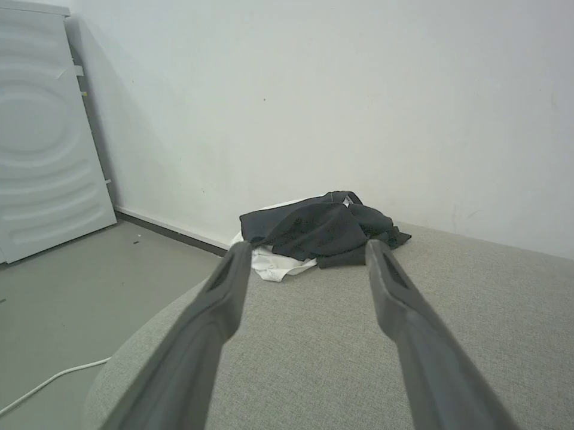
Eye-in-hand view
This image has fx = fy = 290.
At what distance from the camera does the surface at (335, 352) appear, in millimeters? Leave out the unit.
281
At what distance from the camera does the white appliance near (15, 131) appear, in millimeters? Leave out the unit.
1078
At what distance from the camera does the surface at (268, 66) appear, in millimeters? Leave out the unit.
749
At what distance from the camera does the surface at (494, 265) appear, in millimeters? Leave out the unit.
375
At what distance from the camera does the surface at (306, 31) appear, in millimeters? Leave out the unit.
657
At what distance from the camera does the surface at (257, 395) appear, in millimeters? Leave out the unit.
261
